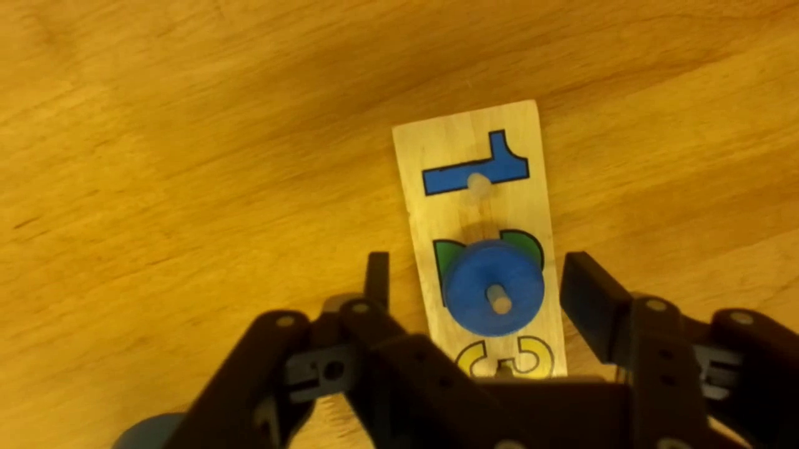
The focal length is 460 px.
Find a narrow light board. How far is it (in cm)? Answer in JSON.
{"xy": [484, 141], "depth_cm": 17.3}
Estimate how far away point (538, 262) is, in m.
0.18
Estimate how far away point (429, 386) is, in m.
0.08
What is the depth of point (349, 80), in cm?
17.0
